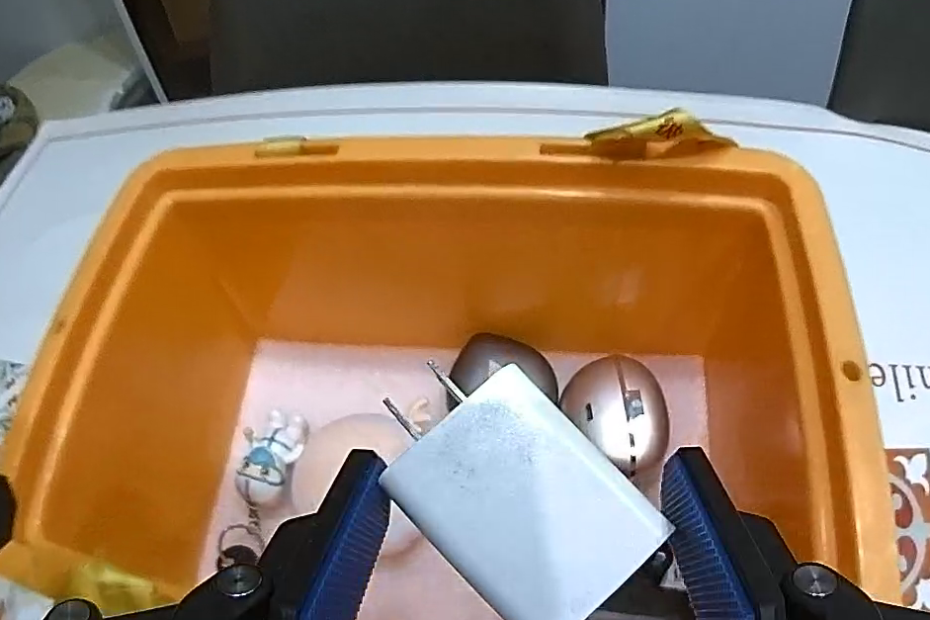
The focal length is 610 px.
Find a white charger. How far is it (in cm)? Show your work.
Position in the image: (535, 517)
Edge pixels: (442, 552), (573, 425)
Size in pixels = √((573 - 442)² + (552 - 425)²) = 182 px
Actual size ≈ 3.3 cm
Depth = focal length × actual size / size in pixels = 610 × 3.3 / 182 = 11.1 cm
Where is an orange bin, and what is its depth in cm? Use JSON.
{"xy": [425, 240], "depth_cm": 25.5}
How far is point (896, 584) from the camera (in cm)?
12.9
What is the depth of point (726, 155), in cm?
22.0
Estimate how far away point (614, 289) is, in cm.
27.4
